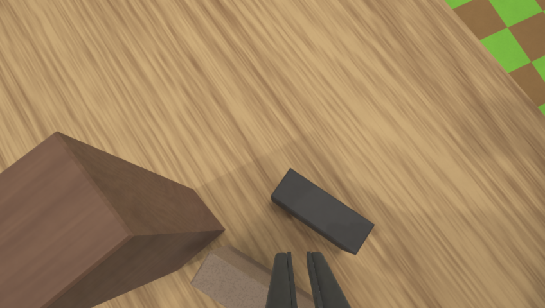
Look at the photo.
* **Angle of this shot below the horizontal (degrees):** 78
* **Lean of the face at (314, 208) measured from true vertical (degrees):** 90
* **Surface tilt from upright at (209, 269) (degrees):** 90
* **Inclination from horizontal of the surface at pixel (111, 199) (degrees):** 89
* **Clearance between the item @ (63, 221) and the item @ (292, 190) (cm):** 3.5
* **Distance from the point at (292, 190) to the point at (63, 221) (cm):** 12.1
